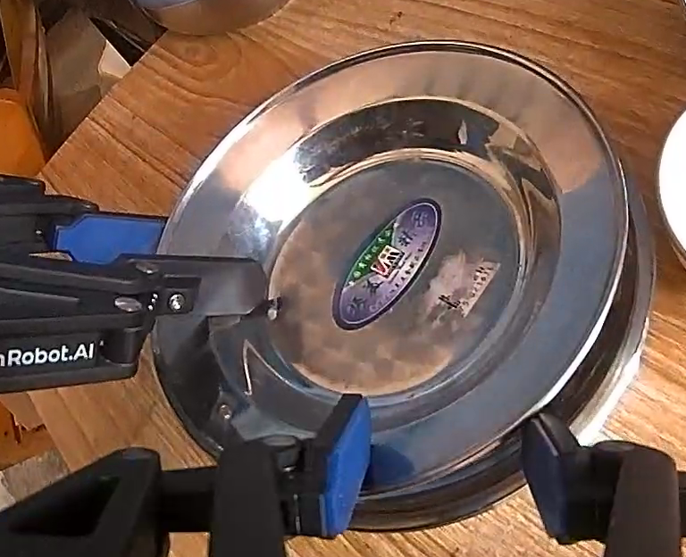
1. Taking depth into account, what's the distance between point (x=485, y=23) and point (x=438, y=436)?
roughly 22.3 centimeters
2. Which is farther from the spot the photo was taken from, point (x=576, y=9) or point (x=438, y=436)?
Point (x=576, y=9).
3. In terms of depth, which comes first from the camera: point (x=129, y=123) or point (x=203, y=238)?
Point (x=203, y=238) sits closer.
